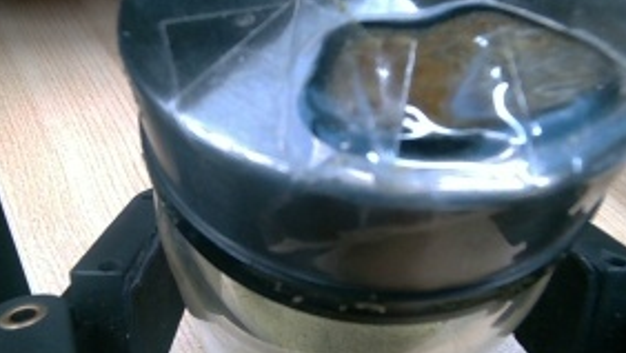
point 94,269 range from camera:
0.068 meters
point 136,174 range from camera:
0.183 meters
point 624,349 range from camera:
0.074 meters
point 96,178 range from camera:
0.181 meters
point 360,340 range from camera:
0.062 meters
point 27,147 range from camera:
0.191 meters
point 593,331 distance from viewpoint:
0.074 meters
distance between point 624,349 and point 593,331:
0.005 meters
